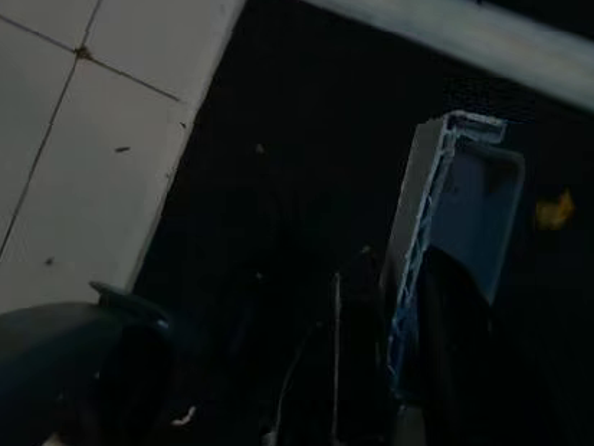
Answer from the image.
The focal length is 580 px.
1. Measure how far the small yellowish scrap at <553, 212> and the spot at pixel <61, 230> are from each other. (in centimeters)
Best guess: 62.9 centimetres.
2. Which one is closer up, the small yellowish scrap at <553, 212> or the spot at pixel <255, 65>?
Should be the small yellowish scrap at <553, 212>.
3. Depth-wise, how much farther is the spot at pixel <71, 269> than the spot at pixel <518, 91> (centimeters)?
18.8 centimetres farther.
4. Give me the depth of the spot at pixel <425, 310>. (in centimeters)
8.5 centimetres from the camera.
